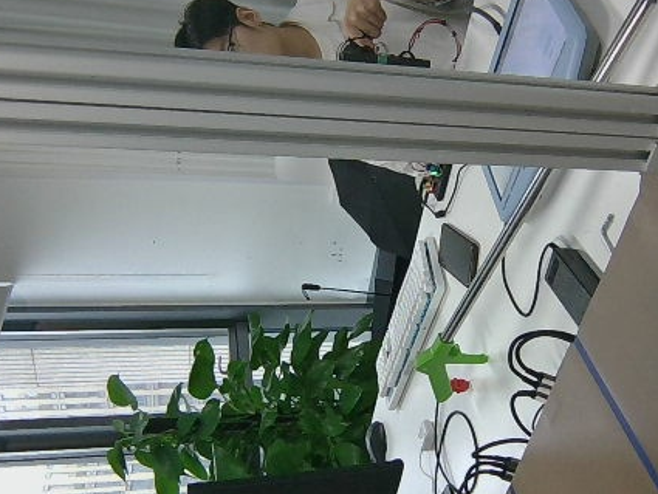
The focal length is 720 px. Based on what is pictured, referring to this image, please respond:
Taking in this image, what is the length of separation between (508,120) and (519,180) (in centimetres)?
43.6

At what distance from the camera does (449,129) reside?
502 mm

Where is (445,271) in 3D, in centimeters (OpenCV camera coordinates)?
(20.8, 4.4, 127.8)

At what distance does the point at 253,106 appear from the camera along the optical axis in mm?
474

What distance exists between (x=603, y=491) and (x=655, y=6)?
0.475 meters

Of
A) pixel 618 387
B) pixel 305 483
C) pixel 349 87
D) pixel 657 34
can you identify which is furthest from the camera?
pixel 305 483

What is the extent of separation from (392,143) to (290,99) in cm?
7.8

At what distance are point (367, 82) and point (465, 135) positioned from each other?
0.265ft

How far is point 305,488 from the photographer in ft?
3.404

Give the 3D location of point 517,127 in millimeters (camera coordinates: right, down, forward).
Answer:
(135, -85, 510)

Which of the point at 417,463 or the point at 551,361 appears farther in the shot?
the point at 417,463

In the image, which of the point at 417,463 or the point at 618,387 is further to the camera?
the point at 417,463

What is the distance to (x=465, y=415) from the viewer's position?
117.9 centimetres

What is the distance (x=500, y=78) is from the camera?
1.654ft

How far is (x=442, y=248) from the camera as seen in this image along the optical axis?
1.279m

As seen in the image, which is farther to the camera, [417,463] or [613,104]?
[417,463]

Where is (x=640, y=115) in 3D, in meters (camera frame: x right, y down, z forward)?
(0.230, -0.098, 0.523)

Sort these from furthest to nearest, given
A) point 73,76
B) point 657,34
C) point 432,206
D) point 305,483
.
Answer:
point 432,206
point 305,483
point 657,34
point 73,76

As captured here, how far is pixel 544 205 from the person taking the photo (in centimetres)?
91.6

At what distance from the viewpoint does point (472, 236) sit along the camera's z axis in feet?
3.772

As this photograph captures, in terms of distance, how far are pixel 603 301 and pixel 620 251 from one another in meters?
0.054

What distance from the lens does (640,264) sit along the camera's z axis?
0.597 metres

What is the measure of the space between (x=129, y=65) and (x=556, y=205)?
23.41 inches
